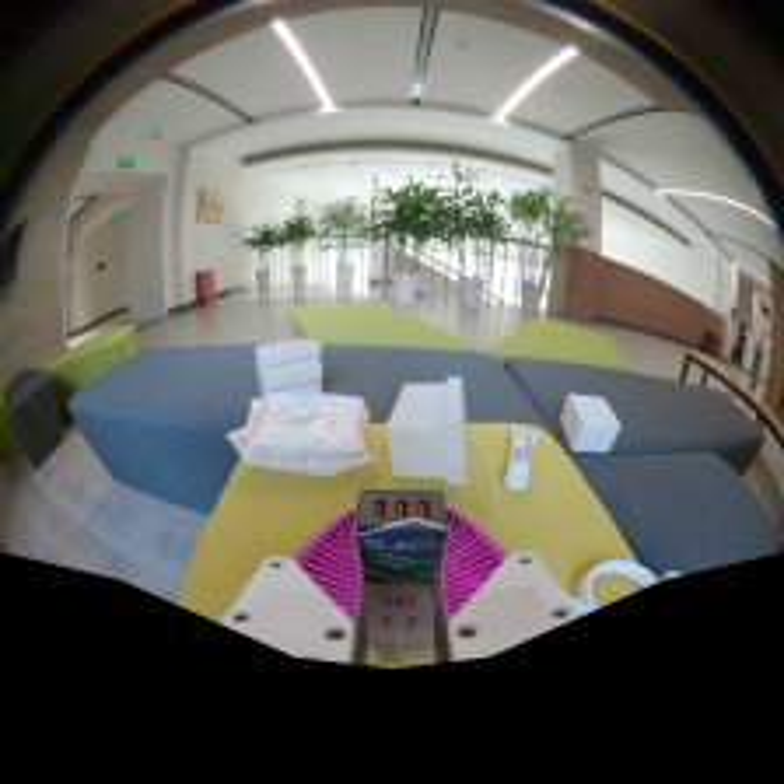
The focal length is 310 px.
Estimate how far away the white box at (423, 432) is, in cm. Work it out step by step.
Physical size: about 7.0 cm
Endpoints: (390, 432), (463, 432)
Apparent size = 463 - 390 = 73 px
Distance from the camera = focal length * physical size / apparent size = 310 * 7.0 / 73 = 29.7 cm
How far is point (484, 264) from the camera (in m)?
4.423
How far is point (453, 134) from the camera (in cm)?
405.0
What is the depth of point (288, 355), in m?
0.499
